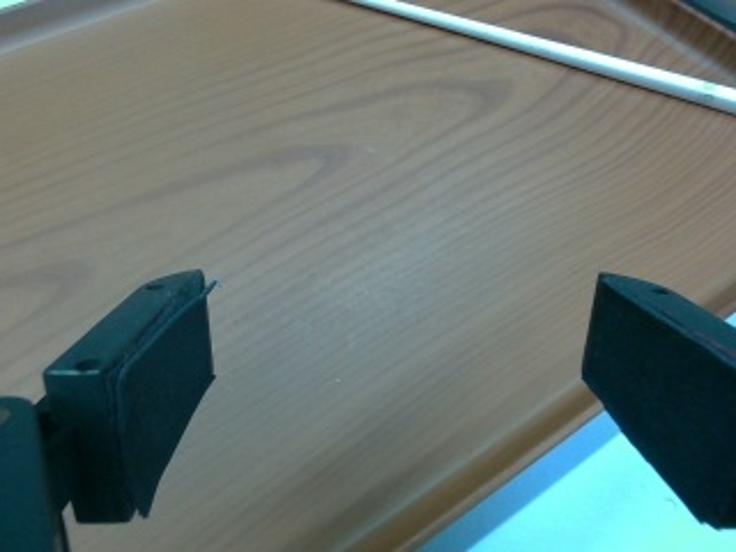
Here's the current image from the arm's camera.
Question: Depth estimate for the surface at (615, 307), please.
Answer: Close to 9.0 cm.

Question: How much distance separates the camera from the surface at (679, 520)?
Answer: It's 13.3 cm away.

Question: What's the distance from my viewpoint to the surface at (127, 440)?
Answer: It's about 6.7 cm away.

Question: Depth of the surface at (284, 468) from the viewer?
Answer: About 13.4 cm from the camera.

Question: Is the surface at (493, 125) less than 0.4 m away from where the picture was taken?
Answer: yes

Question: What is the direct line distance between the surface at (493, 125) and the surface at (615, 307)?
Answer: About 12.7 cm.

